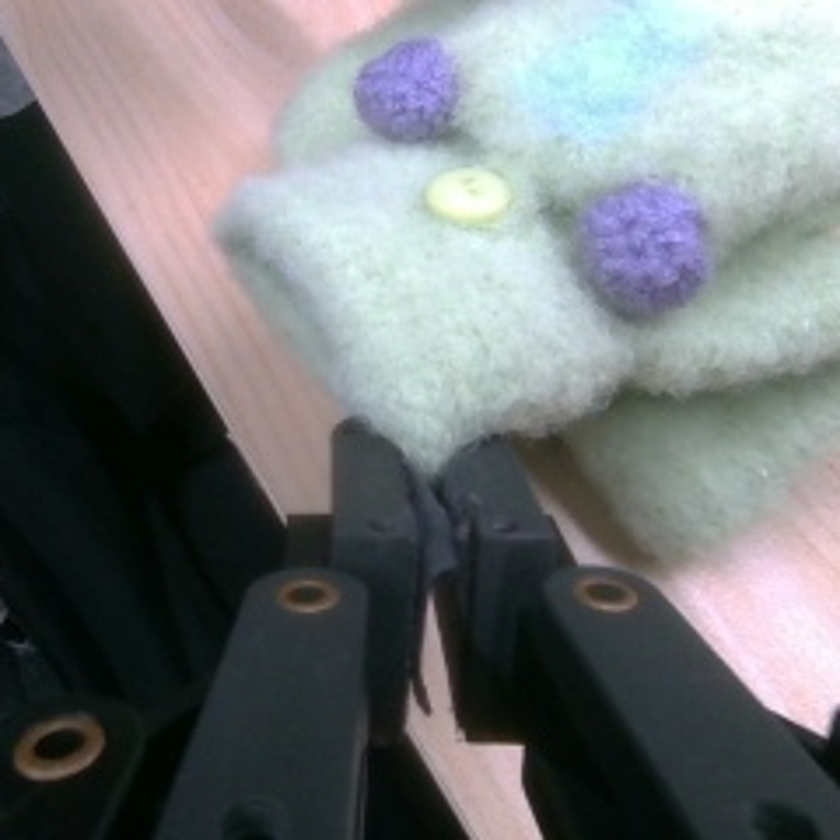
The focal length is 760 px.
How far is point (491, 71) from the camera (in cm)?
9.1
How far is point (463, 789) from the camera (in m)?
0.114
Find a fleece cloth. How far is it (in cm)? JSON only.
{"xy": [691, 131], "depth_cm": 8.0}
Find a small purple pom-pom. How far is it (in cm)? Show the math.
Position in the image: (407, 78)
Endpoints: (355, 91), (456, 91)
Size in the image = 456 - 355 = 101 px
Real size ≈ 1.3 cm
Depth = focal length * real size / size in the image = 760 * 1.3 / 101 = 9.8 cm
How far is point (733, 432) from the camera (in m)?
0.101
